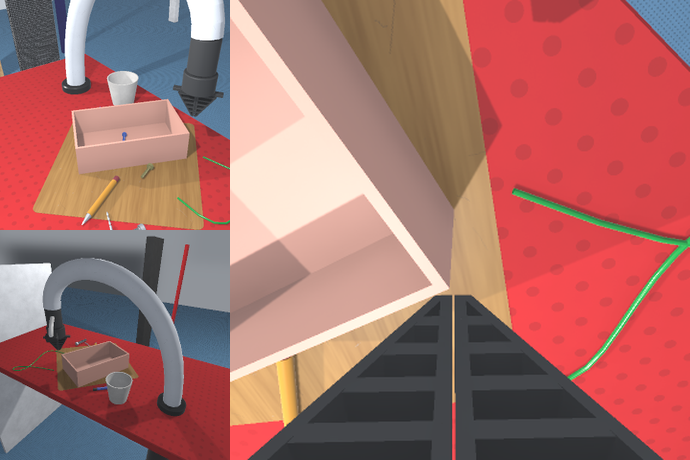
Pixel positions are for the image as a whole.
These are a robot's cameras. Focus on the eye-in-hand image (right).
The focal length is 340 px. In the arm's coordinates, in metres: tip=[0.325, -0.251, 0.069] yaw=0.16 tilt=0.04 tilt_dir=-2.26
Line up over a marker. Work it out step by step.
Marker: at (288, 389)
Going straight down, the gripper lands at: (458, 177)
Offset right in the image ≈ -0.130 m
Offset up in the image ≈ -0.174 m
Image right, in the arm's axes = (cos(yaw), sin(yaw)) = (cos(0.16), sin(0.16)) = (0.987, 0.159)
Image up, in the arm's axes = (-sin(yaw), cos(yaw)) = (-0.159, 0.987)
Move = offset right · image right + offset up · image up = -0.130 · (0.987, 0.159) + (-0.174) · (-0.159, 0.987) = (-0.101, -0.192) m
New position = tip + move = (0.325, -0.251) + (-0.101, -0.192) = (0.224, -0.443) m
Length of the move = √((-0.101)² + (-0.192)²) = 0.217 m
Lined up to begin with (within 0.02 m)? 0.217 ≥ 0.02, so no
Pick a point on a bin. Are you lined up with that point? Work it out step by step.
Bin: at (242, 167)
Going straight down, the gripper lands at: (458, 177)
Offset right in the image ≈ -0.117 m
Offset up in the image ≈ 0.005 m
Image right, in the arm's axes = (cos(yaw), sin(yaw)) = (cos(0.16), sin(0.16)) = (0.987, 0.159)
Image up, in the arm's axes = (-sin(yaw), cos(yaw)) = (-0.159, 0.987)
Move = offset right · image right + offset up · image up = -0.117 · (0.987, 0.159) + 0.005 · (-0.159, 0.987) = (-0.116, -0.014) m
New position = tip + move = (0.325, -0.251) + (-0.116, -0.014) = (0.209, -0.265) m
Length of the move = √((-0.116)² + (-0.014)²) = 0.117 m
Lined up (within 0.02 m)? 0.117 ≥ 0.02, so no
